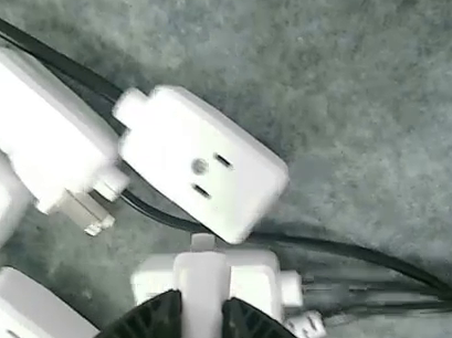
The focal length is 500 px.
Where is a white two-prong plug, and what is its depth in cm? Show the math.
Position in the image: (60, 145)
Endpoints: (12, 162), (86, 105)
Apparent size = sqrt((86 - 12)^2 + (162 - 105)^2) = 93 px
Physical size: about 3.2 cm
Distance = focal length * physical size / apparent size = 500 * 3.2 / 93 = 17.2 cm
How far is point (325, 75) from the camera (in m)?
0.161
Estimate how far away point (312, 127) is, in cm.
16.7
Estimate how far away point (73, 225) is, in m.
0.195
